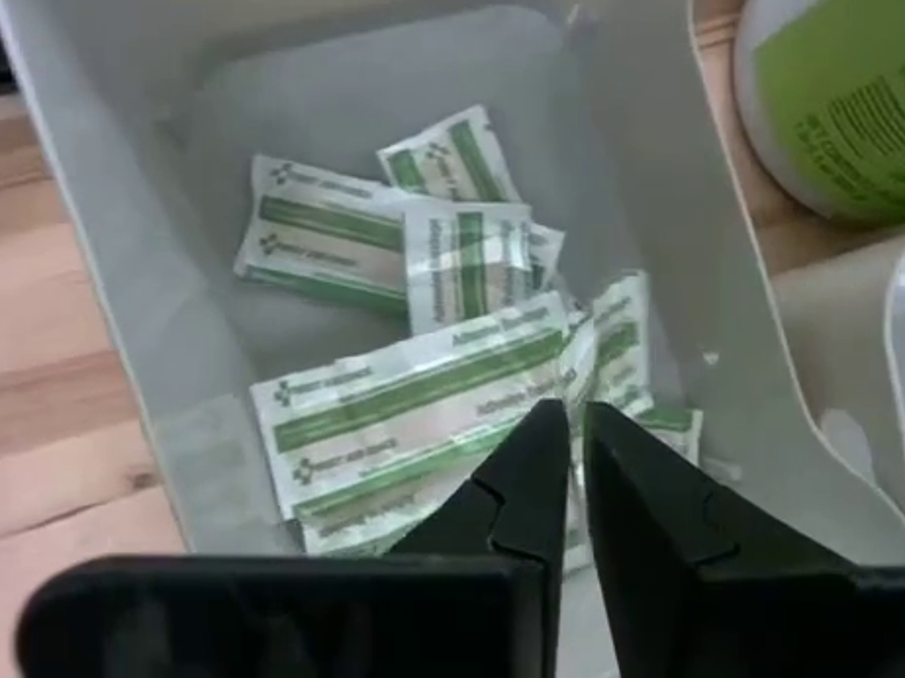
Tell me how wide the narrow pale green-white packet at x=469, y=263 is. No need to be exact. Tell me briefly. My estimate is 0.03 m.
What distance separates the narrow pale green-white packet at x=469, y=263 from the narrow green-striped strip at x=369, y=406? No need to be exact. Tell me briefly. About 0.05 m.
